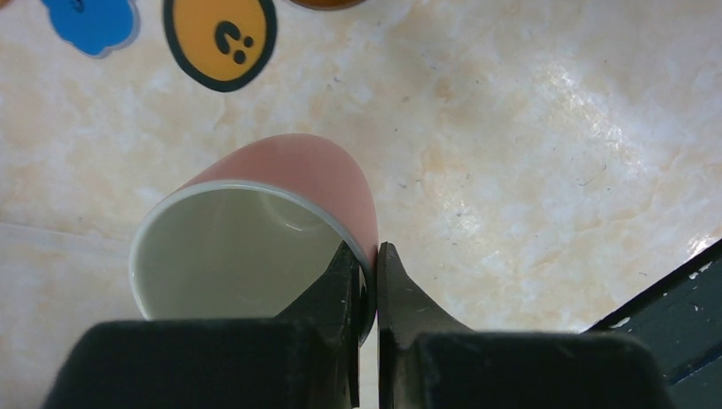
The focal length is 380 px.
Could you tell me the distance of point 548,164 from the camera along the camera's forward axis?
0.263m

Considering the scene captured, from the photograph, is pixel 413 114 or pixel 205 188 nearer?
pixel 205 188

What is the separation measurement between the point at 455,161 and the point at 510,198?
4.8 cm

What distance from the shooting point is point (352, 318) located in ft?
0.252

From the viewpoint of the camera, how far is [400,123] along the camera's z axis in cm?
26.9

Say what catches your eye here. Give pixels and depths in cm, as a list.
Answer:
- pink cup (297, 172): 12.9 cm
- orange black-rimmed coaster (221, 35): 26.9 cm

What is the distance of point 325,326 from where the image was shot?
71 mm

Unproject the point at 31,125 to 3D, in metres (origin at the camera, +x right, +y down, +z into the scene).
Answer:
(-0.261, -0.062, 0.305)

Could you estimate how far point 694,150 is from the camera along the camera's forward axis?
249 mm

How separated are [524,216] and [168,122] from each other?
10.75 inches

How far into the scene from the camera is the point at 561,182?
10.43 inches

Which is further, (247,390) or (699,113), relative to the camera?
(699,113)

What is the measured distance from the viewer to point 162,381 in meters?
0.030

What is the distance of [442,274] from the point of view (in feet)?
0.957

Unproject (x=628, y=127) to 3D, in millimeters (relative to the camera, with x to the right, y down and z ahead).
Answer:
(180, -52, 251)

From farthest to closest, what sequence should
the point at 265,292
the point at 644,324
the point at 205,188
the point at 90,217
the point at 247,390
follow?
the point at 90,217 > the point at 644,324 > the point at 265,292 > the point at 205,188 > the point at 247,390

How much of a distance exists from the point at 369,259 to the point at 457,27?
7.79 inches

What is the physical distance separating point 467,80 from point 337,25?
0.096 metres
